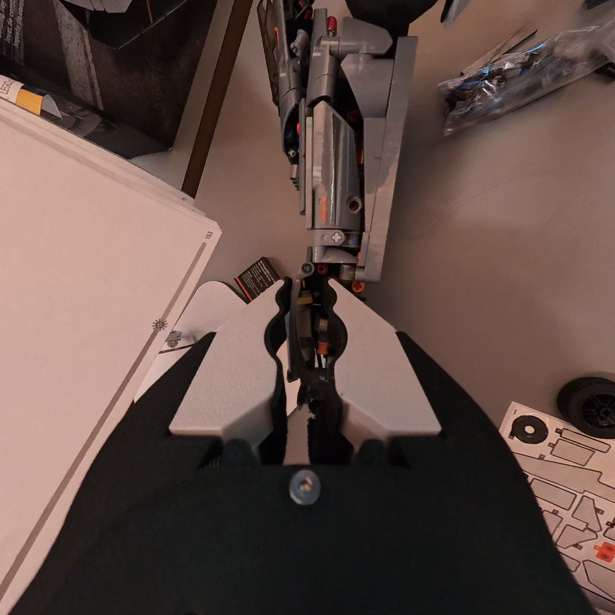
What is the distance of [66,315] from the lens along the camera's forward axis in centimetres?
11.1

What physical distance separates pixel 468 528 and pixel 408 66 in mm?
153

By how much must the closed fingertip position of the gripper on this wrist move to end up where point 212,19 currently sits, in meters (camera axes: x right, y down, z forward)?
(-0.093, -0.266, 0.100)

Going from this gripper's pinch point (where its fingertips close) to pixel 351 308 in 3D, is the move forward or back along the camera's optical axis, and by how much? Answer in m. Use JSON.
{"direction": "back", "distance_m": 0.045}

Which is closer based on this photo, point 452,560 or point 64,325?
point 452,560

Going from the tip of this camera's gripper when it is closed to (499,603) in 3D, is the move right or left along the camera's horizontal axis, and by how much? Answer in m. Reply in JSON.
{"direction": "right", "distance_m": 0.027}

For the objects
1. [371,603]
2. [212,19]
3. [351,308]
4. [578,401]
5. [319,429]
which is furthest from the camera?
[212,19]

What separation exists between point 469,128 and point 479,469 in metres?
0.245

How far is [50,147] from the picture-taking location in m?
0.123

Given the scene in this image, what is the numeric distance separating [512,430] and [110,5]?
17.87 inches

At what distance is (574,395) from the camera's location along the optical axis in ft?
0.628

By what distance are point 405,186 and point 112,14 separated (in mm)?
257

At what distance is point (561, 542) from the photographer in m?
0.216

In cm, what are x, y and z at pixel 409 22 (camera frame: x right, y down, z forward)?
(4.3, -12.2, 11.0)

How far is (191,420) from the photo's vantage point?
0.213ft

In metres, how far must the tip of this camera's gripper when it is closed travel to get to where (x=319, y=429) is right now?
0.081

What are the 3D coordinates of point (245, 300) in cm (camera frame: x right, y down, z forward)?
(-6.8, -0.8, 28.2)

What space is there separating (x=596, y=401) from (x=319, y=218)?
24.2 centimetres

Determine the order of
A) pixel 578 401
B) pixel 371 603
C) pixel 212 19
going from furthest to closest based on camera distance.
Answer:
1. pixel 212 19
2. pixel 578 401
3. pixel 371 603

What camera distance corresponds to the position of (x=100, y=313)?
11.6 cm

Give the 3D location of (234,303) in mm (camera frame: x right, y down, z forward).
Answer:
(-80, -4, 282)

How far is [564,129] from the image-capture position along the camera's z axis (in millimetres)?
184

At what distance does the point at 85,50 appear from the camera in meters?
0.189

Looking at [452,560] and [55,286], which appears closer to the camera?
[452,560]

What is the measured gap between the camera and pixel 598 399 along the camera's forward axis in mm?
188

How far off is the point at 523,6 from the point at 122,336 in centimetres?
33.4

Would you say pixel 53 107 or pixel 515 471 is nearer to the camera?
pixel 515 471
